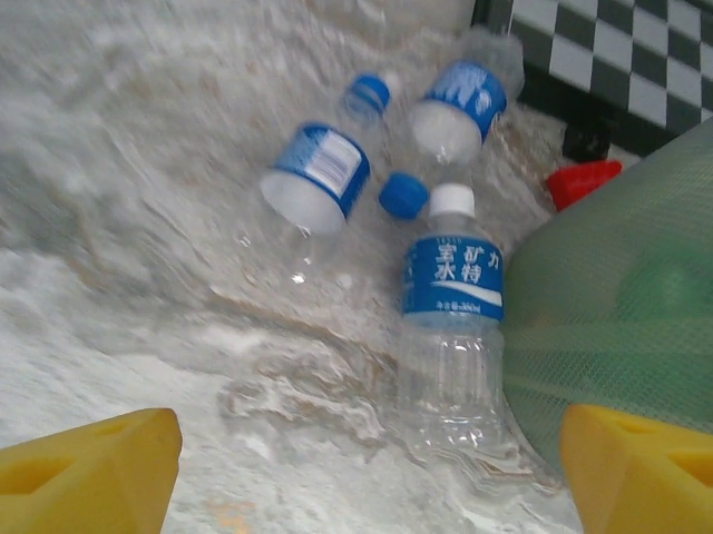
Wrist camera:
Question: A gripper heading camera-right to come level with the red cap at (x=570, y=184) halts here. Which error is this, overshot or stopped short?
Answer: stopped short

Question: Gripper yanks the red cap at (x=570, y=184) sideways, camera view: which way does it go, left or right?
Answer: left

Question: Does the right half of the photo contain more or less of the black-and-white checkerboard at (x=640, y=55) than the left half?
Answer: more

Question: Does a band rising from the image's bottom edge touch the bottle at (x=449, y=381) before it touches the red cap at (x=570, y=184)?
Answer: yes

